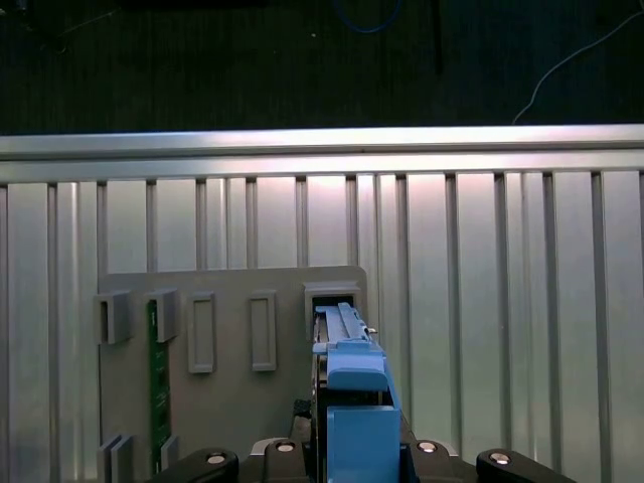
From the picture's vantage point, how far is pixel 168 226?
1.020 feet

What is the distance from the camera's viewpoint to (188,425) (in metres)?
0.300

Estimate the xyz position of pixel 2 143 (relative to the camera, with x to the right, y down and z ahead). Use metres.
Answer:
(-0.249, -0.080, 0.306)

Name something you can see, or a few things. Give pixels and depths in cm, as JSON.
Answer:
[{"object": "blue carrier", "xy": [363, 438], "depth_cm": 10.9}]

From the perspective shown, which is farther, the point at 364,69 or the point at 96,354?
the point at 364,69

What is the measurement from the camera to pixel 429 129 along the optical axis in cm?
31.6

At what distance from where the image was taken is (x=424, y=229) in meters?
0.316

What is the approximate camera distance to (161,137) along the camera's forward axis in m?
0.311

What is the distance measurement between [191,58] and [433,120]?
71.0cm

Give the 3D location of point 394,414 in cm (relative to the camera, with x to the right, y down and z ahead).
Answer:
(2.0, 4.7, 11.1)

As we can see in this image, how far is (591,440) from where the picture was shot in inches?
12.37

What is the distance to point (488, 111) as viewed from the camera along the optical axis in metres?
1.132

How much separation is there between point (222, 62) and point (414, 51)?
547 mm

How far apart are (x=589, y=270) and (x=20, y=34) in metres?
1.481

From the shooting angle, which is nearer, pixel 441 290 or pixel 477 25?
pixel 441 290

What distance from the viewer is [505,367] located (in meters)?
0.315

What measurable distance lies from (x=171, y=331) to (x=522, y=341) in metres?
0.272
